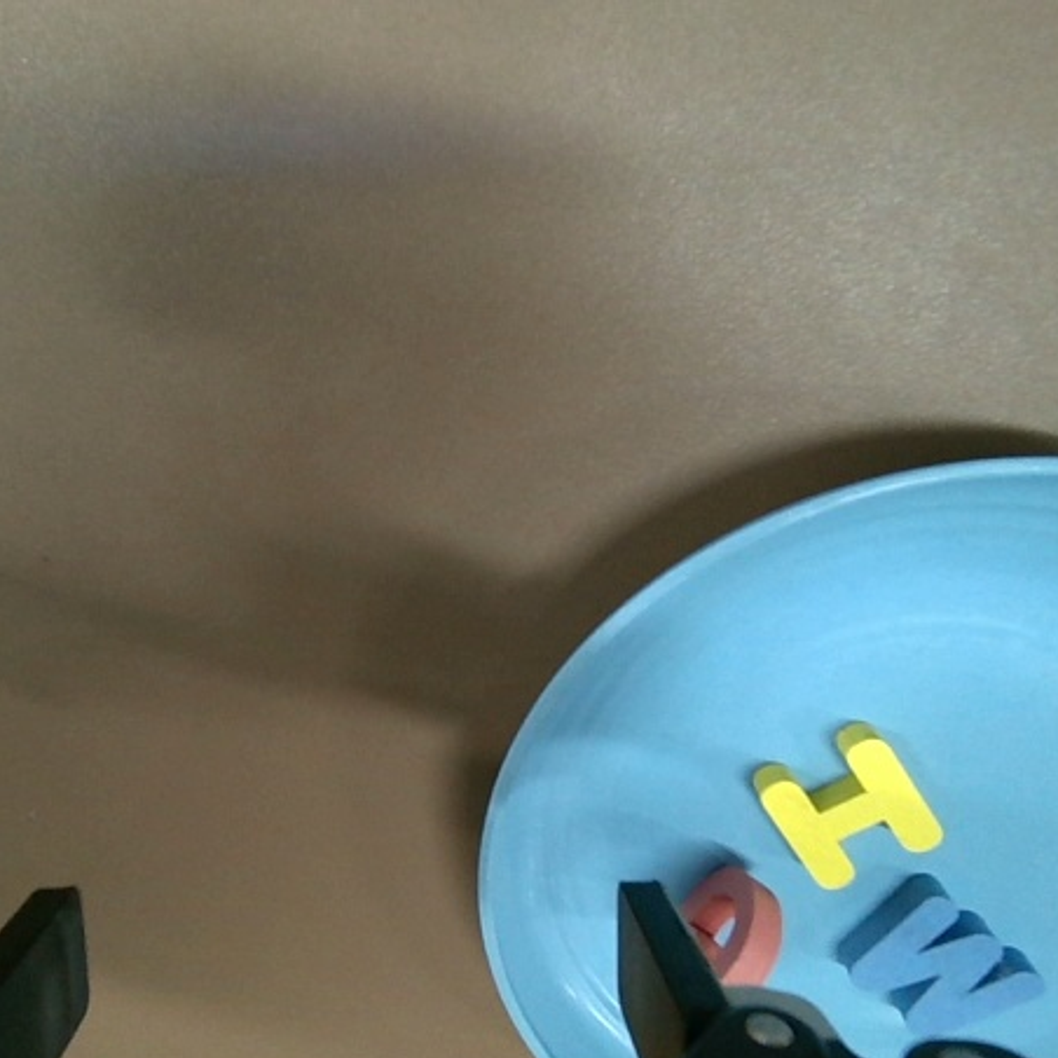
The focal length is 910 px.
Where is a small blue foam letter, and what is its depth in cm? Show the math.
Location: (935, 958)
Opposite edges: (873, 912), (990, 1012)
Apparent span = √((990 - 873)² + (1012 - 912)²) = 154 px
True span ≈ 3.7 cm
Depth = focal length · true span / apparent span = 910 · 3.7 / 154 = 21.9 cm
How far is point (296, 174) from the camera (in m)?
0.179
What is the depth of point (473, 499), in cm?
19.6
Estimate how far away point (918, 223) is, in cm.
16.6
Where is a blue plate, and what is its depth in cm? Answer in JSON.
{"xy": [960, 607], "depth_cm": 18.4}
